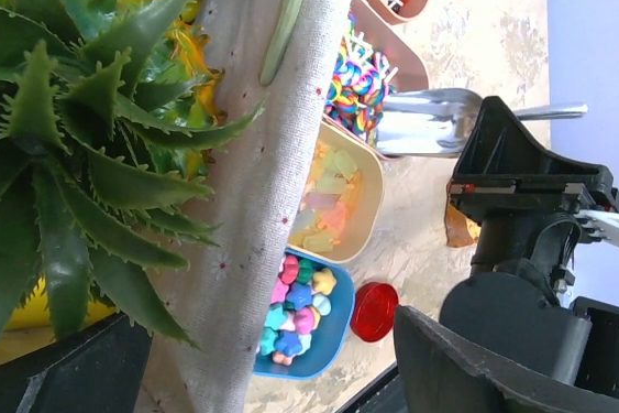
If you average the pixel positions of the rainbow swirl lollipops and the pineapple, is the result to the left or right of the rainbow swirl lollipops? -> left
In a top-bottom mirrored copy of this photo, which side shows the pineapple, left or right? -> left
To touch the pineapple, would the camera have to travel farther than the rainbow swirl lollipops is from it? -> no
